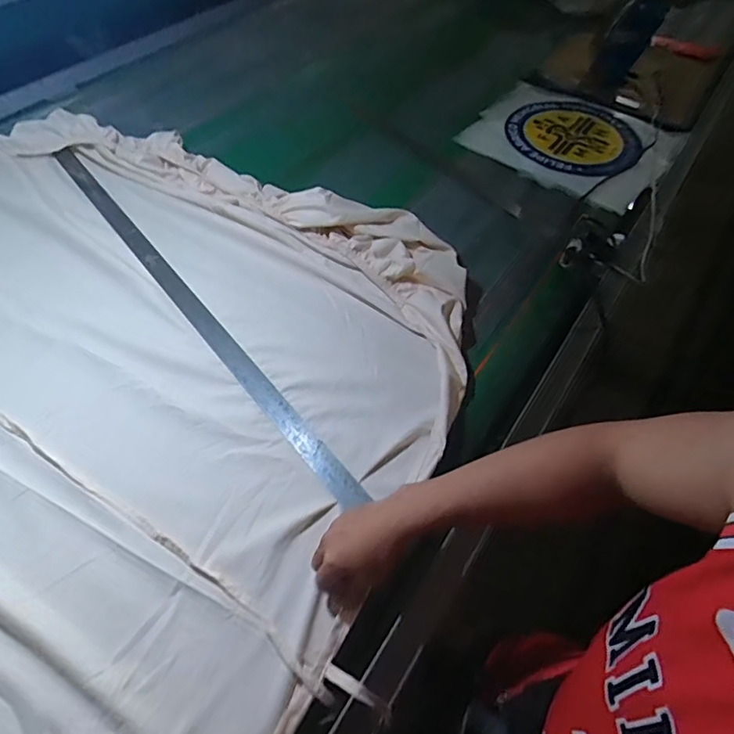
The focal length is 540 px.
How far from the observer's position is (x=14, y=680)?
53.1 centimetres

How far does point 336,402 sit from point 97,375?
334 millimetres

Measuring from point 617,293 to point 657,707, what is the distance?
0.78 metres

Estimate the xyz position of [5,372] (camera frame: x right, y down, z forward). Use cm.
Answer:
(-50.5, 0.7, 75.2)

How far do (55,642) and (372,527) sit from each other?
0.34m

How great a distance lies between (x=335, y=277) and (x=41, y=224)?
0.51 m

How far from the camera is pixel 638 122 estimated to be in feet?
4.18

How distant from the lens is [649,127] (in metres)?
1.26

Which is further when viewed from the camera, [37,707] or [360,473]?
[360,473]

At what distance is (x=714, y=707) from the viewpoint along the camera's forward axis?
10.01 inches

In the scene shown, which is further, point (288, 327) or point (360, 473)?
point (288, 327)

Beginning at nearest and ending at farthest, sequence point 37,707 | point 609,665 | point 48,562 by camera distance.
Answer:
point 609,665 < point 37,707 < point 48,562

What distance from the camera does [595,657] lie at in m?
0.38

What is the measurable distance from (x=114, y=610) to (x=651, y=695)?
20.14 inches

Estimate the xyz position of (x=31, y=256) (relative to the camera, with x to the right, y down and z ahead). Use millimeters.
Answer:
(-545, -180, 876)

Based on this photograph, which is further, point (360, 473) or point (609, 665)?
point (360, 473)

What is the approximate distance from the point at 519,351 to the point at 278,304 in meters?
0.38

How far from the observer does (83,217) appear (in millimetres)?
949

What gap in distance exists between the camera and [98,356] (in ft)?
2.51

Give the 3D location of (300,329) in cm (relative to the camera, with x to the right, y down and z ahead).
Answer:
(-10.1, -5.6, 81.0)

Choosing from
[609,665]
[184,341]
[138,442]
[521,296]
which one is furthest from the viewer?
[521,296]

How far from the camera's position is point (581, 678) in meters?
0.39

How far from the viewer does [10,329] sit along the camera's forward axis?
799mm
